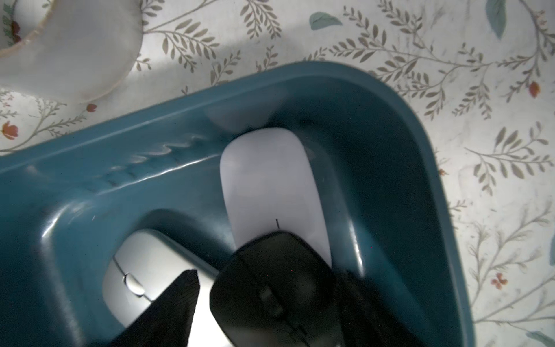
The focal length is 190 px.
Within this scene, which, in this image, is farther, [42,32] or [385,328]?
[42,32]

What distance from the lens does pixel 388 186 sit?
0.101 m

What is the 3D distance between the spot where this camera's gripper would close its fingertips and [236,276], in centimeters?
1.7

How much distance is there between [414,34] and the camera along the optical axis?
0.138 metres

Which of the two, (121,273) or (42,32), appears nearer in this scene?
(42,32)

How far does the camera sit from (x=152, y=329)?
6.1 cm

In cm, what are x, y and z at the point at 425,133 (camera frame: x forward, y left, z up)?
(7.6, -6.1, 1.3)

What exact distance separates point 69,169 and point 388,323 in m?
0.142

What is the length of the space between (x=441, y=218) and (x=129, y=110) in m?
0.185

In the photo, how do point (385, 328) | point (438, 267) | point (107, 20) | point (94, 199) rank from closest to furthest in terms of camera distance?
point (385, 328) → point (438, 267) → point (107, 20) → point (94, 199)

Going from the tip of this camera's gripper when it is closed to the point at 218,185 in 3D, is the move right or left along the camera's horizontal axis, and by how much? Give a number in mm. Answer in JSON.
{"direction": "left", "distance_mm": 37}

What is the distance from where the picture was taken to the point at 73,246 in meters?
0.136

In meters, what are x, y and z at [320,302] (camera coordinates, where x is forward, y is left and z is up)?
(0.093, -0.024, -0.059)

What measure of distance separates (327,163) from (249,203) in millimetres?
61

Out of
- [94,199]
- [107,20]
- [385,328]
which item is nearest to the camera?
[385,328]

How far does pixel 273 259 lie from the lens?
9.8cm

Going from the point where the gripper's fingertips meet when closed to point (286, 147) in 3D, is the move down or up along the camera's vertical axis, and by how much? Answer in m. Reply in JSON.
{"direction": "up", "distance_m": 0.063}

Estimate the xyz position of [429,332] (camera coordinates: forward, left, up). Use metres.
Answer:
(0.095, -0.079, -0.074)

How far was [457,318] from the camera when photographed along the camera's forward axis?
82 mm

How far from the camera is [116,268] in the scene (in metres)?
0.119

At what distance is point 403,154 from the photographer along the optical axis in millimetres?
84

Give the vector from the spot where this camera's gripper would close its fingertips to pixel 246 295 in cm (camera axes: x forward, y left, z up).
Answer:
(0.1, 1.2, -0.7)

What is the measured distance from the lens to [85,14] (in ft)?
0.315

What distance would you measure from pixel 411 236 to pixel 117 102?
194mm

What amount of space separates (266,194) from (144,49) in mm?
125

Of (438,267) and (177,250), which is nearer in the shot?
(438,267)

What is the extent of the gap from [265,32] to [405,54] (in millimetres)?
100
